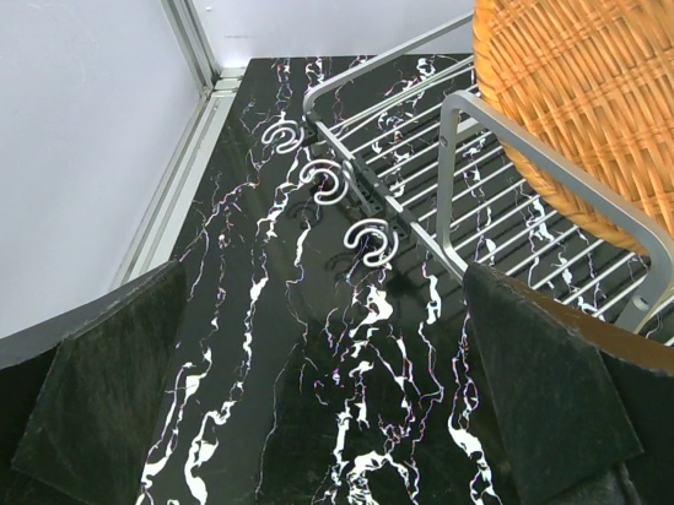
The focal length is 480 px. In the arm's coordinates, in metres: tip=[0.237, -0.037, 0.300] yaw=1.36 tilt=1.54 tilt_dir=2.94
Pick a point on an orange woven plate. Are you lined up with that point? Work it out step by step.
Orange woven plate: at (599, 23)
Going straight down, the gripper lands at: (381, 470)
Gap right in the picture ≈ 0.119 m
Gap up in the picture ≈ 0.121 m
Picture right, in the arm's axes = (cos(yaw), sin(yaw)) = (cos(1.36), sin(1.36)) = (0.209, 0.978)
Picture up, in the arm's axes = (-sin(yaw), cos(yaw)) = (-0.978, 0.209)
Move = gap right * picture right + gap up * picture up = 0.119 * (0.209, 0.978) + 0.121 * (-0.978, 0.209) = (-0.093, 0.142) m
New position = tip + move = (0.237, -0.037) + (-0.093, 0.142) = (0.144, 0.105) m
Distance to move = sqrt((-0.093)^2 + 0.142^2) = 0.170 m
Lined up (within 0.02 m)? 0.170 >= 0.02, so no
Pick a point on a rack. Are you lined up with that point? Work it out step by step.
Rack: at (479, 207)
Going straight down, the gripper lands at: (381, 470)
Gap right in the picture ≈ 0.119 m
Gap up in the picture ≈ 0.253 m
Picture right, in the arm's axes = (cos(yaw), sin(yaw)) = (cos(1.36), sin(1.36)) = (0.209, 0.978)
Picture up, in the arm's axes = (-sin(yaw), cos(yaw)) = (-0.978, 0.209)
Move = gap right * picture right + gap up * picture up = 0.119 * (0.209, 0.978) + 0.253 * (-0.978, 0.209) = (-0.223, 0.169) m
New position = tip + move = (0.237, -0.037) + (-0.223, 0.169) = (0.014, 0.132) m
Distance to move = sqrt((-0.223)^2 + 0.169^2) = 0.280 m
Lined up (within 0.02 m)? 0.280 >= 0.02, so no
